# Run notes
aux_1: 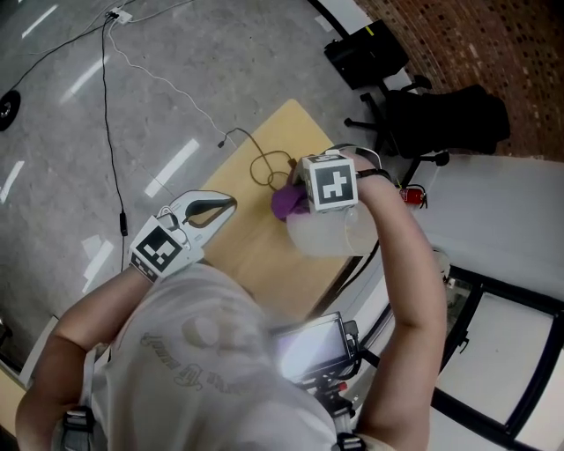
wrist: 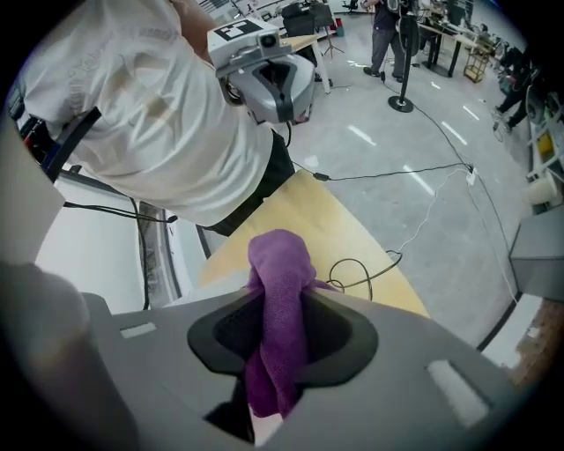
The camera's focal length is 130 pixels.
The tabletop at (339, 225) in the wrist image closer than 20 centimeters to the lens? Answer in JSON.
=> {"answer": false}
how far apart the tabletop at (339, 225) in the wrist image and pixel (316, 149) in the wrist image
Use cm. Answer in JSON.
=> {"answer_cm": 114}
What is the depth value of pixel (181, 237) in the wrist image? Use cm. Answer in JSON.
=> {"answer_cm": 142}
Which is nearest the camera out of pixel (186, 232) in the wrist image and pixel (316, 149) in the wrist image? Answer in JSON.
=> {"answer": "pixel (316, 149) in the wrist image"}
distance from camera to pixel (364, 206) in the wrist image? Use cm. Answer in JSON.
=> {"answer_cm": 94}
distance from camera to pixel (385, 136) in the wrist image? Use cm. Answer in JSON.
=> {"answer_cm": 93}
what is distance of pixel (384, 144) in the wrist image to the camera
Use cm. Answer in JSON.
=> {"answer_cm": 93}
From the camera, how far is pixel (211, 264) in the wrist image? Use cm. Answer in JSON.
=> {"answer_cm": 51}
